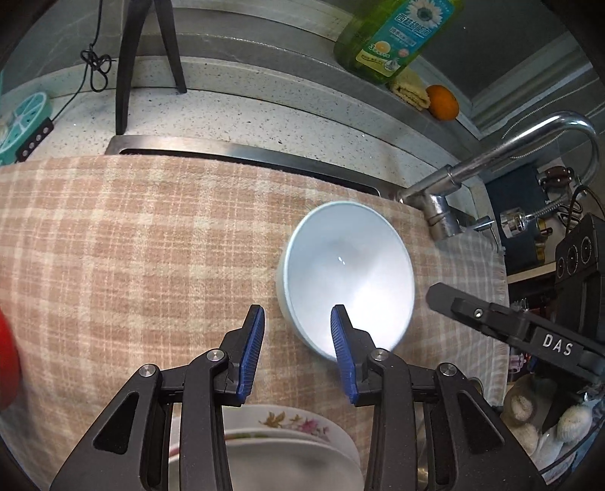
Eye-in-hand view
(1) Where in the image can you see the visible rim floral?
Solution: <299, 423>
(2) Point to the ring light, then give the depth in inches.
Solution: The camera can't see the ring light from here.
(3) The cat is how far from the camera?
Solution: I can't find the cat in this picture.
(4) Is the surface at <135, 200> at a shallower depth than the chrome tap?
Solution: yep
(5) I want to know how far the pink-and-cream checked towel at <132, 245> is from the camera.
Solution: About 5.7 inches.
